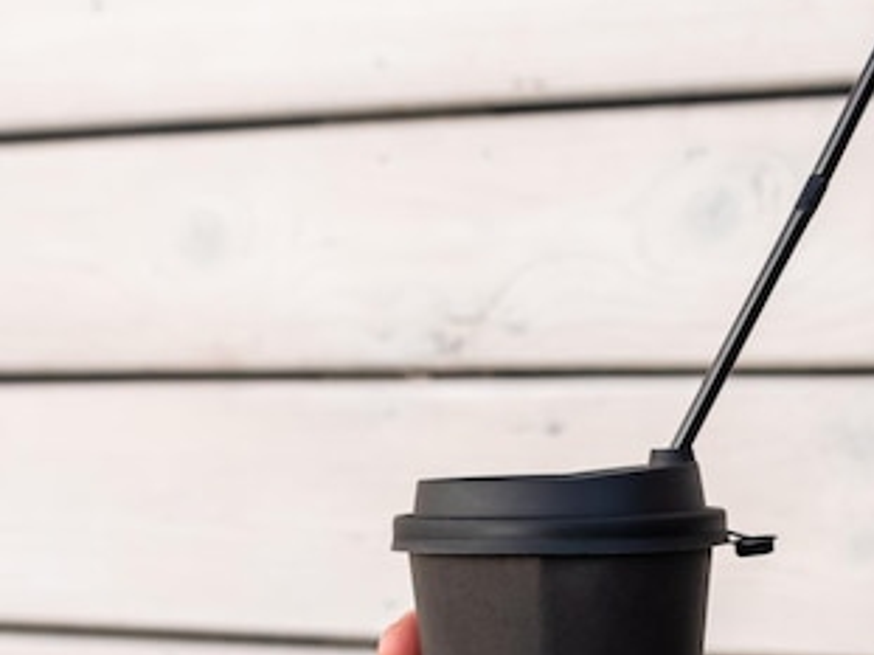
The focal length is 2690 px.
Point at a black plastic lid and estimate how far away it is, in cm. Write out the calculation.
Location: (566, 513)
Edge pixels: (394, 524), (718, 507)
Apparent span = sqrt((718 - 394)^2 + (524 - 507)^2) = 324 px
True span: about 7.6 cm
Distance = focal length * true span / apparent span = 2690 * 7.6 / 324 = 63.1 cm
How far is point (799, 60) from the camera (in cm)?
86.6
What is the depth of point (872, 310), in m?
0.867
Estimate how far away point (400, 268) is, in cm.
92.8
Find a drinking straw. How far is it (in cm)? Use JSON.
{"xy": [796, 220], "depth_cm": 67.2}
